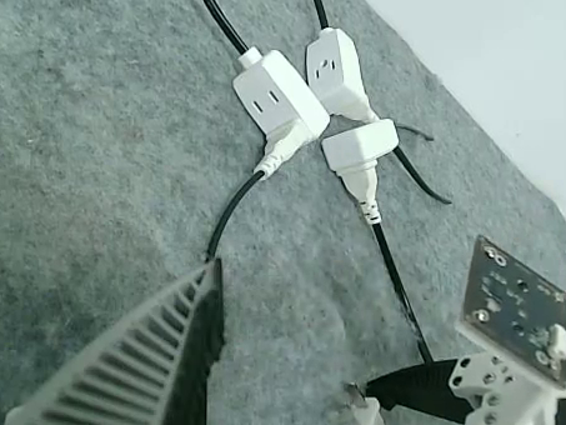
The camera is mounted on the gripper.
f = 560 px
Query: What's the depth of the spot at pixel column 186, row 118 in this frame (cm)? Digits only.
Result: 26.0
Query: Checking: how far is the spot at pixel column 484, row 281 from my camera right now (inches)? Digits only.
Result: 7.0
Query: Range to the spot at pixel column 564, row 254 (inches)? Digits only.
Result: 27.6
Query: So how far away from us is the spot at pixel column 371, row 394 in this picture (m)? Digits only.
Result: 0.298
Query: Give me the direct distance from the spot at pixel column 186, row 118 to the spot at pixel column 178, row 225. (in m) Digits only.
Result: 0.056
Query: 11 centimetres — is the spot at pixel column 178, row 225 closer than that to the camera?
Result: No.
